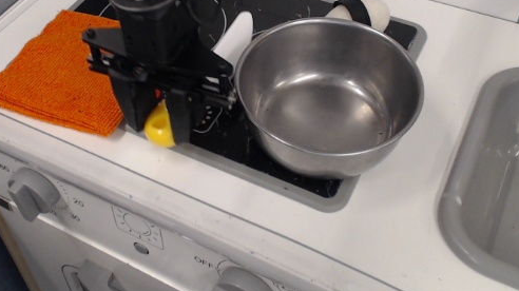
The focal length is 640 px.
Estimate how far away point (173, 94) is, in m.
0.383
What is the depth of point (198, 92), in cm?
38.7
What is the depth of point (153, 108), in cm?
44.0
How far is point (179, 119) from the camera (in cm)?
39.6
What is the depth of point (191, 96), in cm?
38.6
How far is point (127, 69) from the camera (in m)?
0.402
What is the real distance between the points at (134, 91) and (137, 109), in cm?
1.5
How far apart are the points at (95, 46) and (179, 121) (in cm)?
7.2
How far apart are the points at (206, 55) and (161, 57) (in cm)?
2.6
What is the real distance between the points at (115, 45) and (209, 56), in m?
0.059
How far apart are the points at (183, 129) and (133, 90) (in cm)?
4.1
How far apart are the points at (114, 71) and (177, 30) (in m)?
0.050
